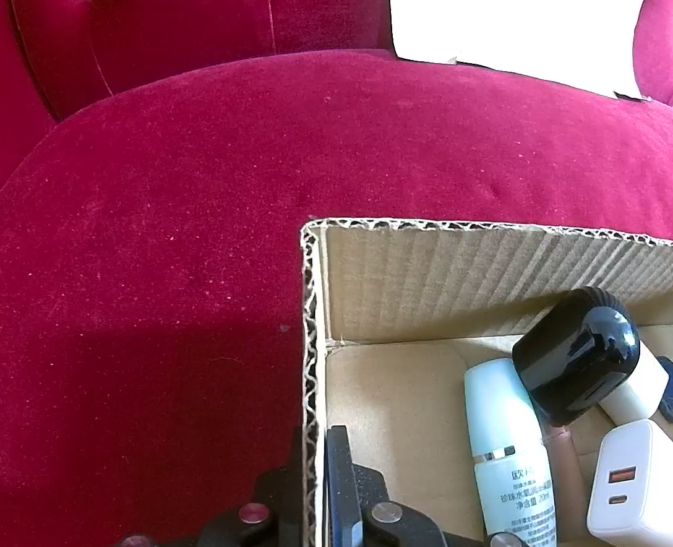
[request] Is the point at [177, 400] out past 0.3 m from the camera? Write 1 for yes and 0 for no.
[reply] 0
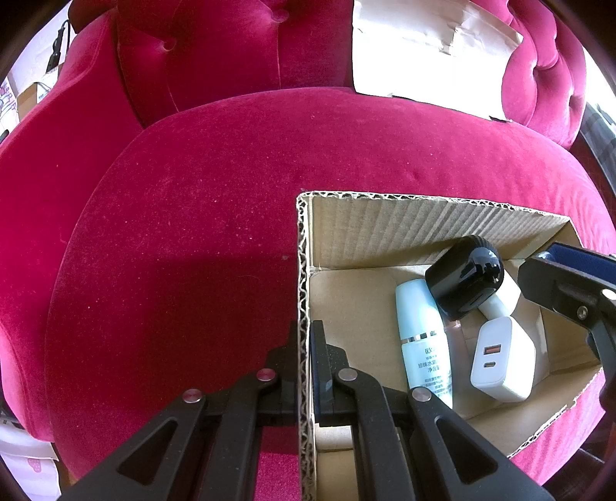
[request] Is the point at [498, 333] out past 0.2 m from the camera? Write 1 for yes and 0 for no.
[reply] 0
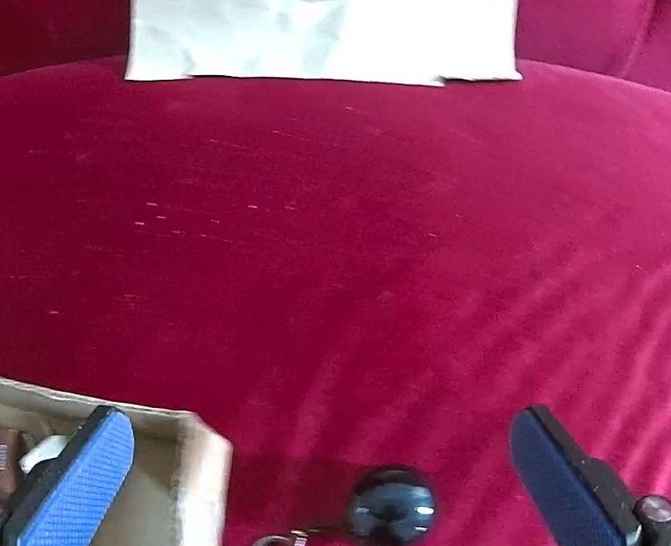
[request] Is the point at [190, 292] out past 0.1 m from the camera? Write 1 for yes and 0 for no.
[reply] 1
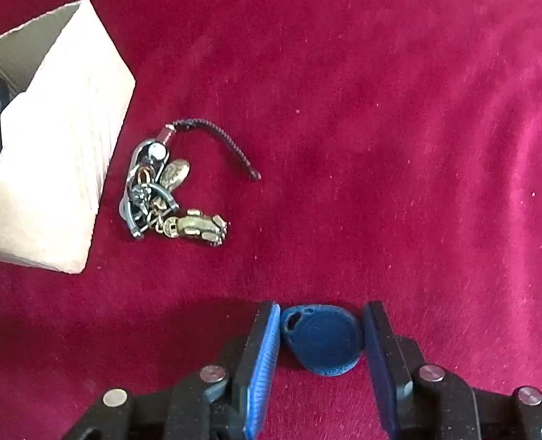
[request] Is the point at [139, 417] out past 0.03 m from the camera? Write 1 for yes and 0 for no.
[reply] 1
